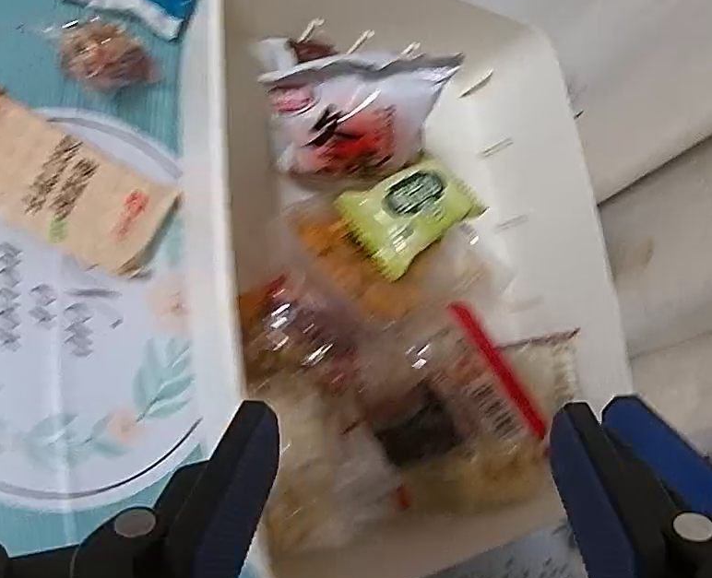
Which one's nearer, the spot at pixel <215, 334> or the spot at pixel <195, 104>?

The spot at pixel <215, 334>

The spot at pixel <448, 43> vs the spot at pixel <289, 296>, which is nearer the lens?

The spot at pixel <289, 296>

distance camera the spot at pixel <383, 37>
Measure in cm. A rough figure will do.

36 centimetres

